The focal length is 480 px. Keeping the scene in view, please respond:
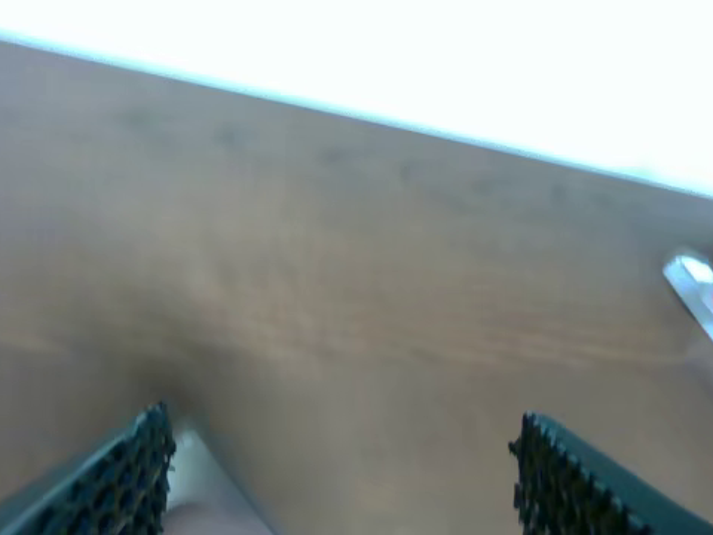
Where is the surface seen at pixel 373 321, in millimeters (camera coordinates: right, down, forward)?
(14, 44, 394)

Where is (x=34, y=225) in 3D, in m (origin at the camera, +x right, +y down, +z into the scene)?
(-0.228, -0.030, 0.339)

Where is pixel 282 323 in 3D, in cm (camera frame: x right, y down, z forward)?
(-5.5, 4.2, 36.2)

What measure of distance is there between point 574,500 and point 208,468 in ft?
0.815

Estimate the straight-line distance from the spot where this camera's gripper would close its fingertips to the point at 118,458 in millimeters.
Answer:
42

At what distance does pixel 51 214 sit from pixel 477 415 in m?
0.352

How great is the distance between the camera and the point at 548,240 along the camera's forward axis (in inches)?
22.70

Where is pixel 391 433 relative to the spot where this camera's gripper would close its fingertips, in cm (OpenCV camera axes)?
(2.5, 8.1, 24.0)

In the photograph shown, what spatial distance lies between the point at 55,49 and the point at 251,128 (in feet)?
0.669

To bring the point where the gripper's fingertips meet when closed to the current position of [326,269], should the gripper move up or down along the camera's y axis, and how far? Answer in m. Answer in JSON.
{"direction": "up", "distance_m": 0.032}

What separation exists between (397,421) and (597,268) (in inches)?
14.27

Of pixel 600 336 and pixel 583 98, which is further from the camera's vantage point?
pixel 583 98

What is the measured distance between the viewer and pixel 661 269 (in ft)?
2.072

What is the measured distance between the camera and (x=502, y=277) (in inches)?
19.52

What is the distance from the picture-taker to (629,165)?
781 mm

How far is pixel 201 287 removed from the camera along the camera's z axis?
1.167 feet

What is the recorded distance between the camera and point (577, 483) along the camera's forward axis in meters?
0.072

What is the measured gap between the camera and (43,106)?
418 millimetres

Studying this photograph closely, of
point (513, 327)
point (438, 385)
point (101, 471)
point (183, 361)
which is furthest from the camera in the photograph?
point (513, 327)

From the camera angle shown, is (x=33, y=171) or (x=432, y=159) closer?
(x=33, y=171)

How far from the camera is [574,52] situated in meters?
0.605

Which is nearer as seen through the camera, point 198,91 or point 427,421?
point 427,421

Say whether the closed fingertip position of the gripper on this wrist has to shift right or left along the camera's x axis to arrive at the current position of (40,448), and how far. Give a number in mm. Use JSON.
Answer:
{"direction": "left", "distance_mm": 167}

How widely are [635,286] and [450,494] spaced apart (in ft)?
1.300

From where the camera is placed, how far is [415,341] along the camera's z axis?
1.303 ft

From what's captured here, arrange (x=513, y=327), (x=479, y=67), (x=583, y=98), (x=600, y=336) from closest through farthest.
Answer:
(x=513, y=327), (x=600, y=336), (x=479, y=67), (x=583, y=98)

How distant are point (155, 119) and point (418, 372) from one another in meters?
0.338
